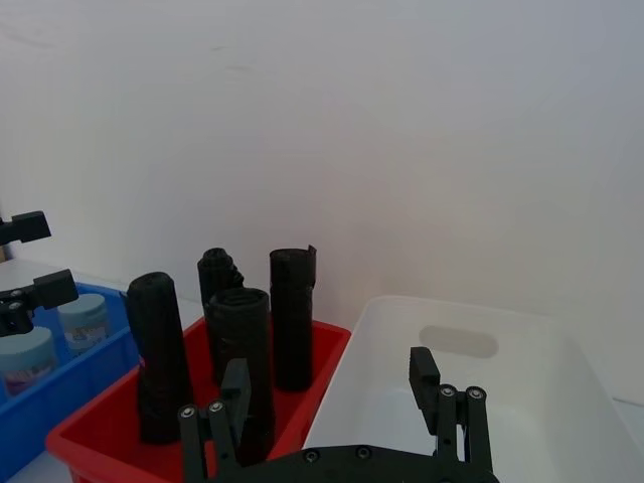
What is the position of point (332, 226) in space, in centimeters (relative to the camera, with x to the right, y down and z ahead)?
(1.6, -1.9, 51.2)

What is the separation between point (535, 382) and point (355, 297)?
0.228 meters

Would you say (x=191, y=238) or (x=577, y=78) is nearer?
(x=577, y=78)

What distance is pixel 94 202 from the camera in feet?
2.169

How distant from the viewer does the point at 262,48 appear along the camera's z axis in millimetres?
471

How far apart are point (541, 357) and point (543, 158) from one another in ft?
0.654

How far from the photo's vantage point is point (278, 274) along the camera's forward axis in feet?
1.316

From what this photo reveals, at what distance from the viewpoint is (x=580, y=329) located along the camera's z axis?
0.440 metres

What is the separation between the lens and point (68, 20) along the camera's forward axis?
561 millimetres

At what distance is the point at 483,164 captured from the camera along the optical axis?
42.2cm

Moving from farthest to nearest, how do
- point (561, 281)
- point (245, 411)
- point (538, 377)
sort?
point (561, 281) → point (538, 377) → point (245, 411)

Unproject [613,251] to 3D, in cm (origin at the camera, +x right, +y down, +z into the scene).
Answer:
(30.1, 0.9, 40.3)

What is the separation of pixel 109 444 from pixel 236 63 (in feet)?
1.416

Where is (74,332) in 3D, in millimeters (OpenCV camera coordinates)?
(-283, 105, 454)

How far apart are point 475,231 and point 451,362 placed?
0.485 ft

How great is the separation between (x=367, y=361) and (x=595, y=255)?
263mm

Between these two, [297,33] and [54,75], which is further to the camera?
[54,75]

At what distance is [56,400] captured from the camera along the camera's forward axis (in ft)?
1.218

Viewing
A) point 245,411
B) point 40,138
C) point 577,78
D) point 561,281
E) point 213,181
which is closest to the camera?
point 245,411

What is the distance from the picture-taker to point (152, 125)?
1.857 ft

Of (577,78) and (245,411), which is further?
(577,78)

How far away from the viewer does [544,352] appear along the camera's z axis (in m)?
0.385

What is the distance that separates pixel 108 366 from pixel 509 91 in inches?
19.88
